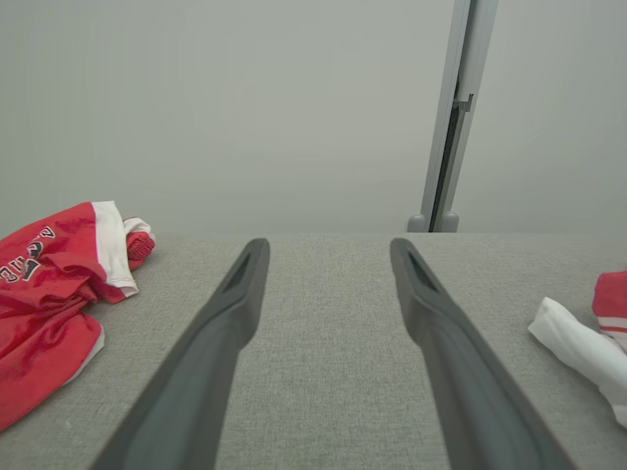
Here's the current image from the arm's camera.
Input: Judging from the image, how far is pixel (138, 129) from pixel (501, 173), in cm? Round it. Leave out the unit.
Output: 76
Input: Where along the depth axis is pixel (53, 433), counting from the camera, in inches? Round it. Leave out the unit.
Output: 8
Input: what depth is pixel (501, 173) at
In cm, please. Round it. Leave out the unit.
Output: 68
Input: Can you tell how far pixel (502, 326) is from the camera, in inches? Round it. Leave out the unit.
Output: 10
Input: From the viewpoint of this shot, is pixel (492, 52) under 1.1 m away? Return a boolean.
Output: true
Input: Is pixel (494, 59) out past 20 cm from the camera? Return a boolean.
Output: true
